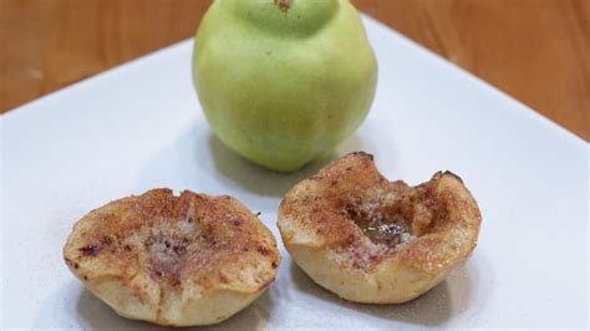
**Question:** What's the physical length of the baked quince half located at <173, 256> (cm)? Number only.
**Answer:** 7.7

